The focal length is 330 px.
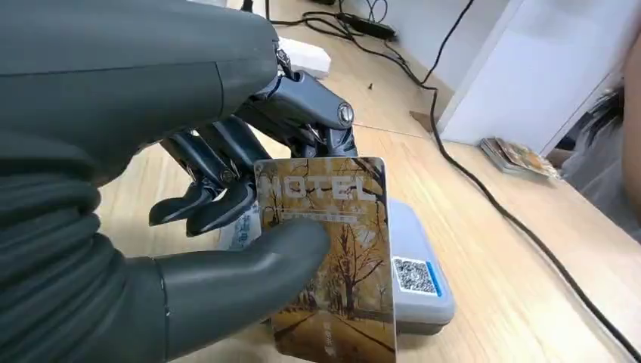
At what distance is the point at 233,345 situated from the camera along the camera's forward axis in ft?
0.454

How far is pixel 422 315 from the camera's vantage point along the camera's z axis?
0.150 m

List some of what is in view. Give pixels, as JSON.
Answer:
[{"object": "sensor", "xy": [420, 277]}, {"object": "card", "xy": [329, 249]}]
